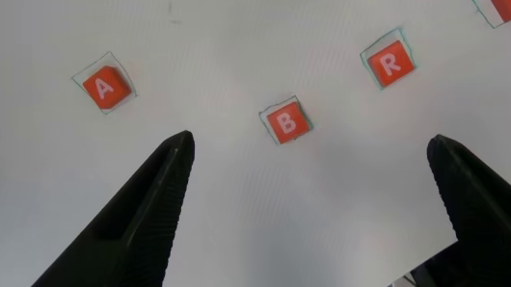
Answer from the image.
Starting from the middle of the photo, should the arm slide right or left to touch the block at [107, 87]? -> left
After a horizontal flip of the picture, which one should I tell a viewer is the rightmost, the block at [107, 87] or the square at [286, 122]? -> the block
